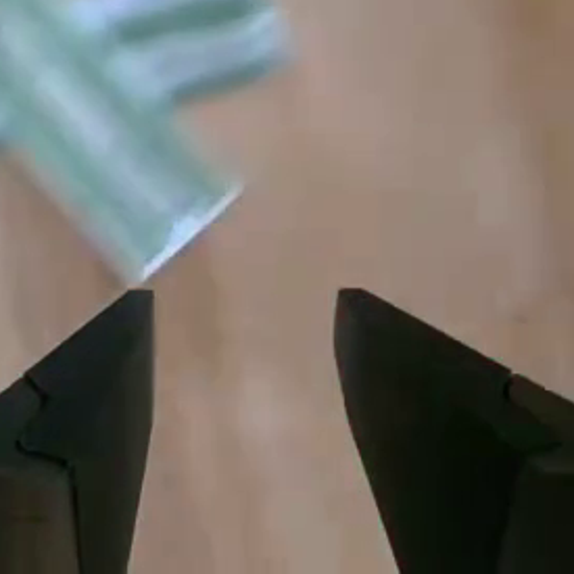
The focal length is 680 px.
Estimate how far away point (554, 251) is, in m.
0.161
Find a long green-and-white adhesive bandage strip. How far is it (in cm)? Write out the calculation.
Location: (109, 157)
Endpoints: (23, 158), (124, 73)
Size in pixels = √((124 - 23)² + (158 - 73)²) = 132 px
Real size ≈ 3.4 cm
Depth = focal length · real size / size in pixels = 680 · 3.4 / 132 = 17.5 cm
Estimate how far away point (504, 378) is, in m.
0.073
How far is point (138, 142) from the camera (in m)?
0.172
